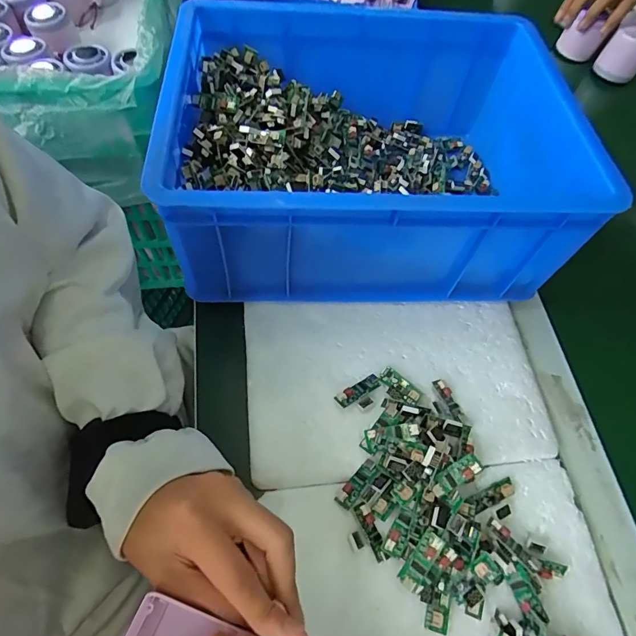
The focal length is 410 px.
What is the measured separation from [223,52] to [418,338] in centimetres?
33.2

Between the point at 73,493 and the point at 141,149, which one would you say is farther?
the point at 141,149

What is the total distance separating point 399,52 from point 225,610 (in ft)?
1.637

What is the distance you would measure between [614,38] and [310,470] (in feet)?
2.266

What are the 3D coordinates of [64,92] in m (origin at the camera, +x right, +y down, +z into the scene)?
(-0.248, -0.221, 0.406)

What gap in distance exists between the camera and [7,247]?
263mm

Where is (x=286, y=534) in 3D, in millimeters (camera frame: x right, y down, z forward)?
(-19, 126, 238)

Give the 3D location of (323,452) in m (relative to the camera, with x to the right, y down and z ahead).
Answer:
(0.004, 0.106, 0.323)

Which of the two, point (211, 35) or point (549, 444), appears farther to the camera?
point (211, 35)

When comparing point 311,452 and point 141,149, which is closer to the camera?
point 311,452

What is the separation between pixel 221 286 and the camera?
0.351 meters

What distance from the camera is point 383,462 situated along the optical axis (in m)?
0.305

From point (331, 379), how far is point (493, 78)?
0.353m

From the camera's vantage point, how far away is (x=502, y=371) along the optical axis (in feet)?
1.200

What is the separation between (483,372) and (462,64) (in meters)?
0.317

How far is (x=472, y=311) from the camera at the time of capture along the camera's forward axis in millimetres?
391

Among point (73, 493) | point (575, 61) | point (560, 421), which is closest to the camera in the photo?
point (73, 493)

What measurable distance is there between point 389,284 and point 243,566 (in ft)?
0.836

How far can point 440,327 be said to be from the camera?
1.243 feet

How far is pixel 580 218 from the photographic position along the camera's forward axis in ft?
0.986

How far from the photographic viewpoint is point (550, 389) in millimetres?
377

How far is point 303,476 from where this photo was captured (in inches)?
12.37

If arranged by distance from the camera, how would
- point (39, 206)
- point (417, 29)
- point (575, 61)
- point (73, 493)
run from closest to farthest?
point (39, 206)
point (73, 493)
point (417, 29)
point (575, 61)
